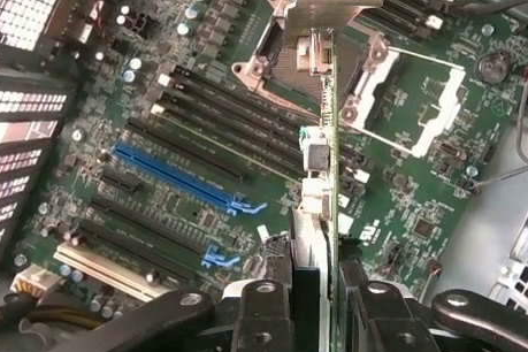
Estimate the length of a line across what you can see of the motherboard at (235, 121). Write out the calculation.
Actual span ≈ 29.3 cm
Opposite edges: (82, 54), (459, 219)
Span in pixels = √((459 − 82)² + (219 − 54)²) = 412 px
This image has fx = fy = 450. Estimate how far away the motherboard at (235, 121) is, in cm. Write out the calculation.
Distance from the camera = focal length × actual span ÷ span in pixels = 450 × 29.3 ÷ 412 = 32.0 cm
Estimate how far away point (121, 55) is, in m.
0.319
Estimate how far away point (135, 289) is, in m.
0.314
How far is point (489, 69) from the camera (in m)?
0.316
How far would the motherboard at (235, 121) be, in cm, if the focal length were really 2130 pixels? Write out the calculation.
Distance from the camera = focal length × actual span ÷ span in pixels = 2130 × 29.3 ÷ 412 = 151.5 cm
